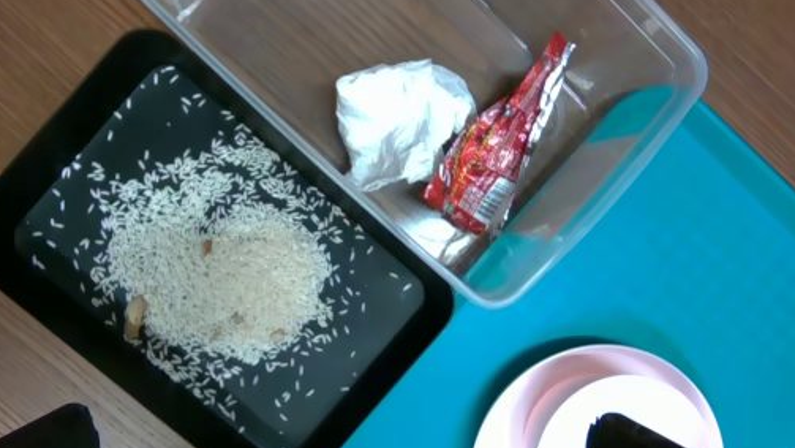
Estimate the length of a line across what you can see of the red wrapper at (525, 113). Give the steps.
Actual span ≈ 13.6 cm
Edges: (452, 223), (572, 43)
Span in the image = √((572 − 452)² + (223 − 43)²) = 216 px
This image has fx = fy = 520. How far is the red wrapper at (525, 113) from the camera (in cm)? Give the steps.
Distance from the camera = focal length × actual span ÷ span in the image = 520 × 13.6 ÷ 216 = 32.7 cm
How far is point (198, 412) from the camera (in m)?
0.358
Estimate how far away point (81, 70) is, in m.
0.350
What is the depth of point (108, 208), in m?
0.350
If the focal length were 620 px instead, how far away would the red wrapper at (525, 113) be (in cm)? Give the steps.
Distance from the camera = focal length × actual span ÷ span in the image = 620 × 13.6 ÷ 216 = 39.0 cm
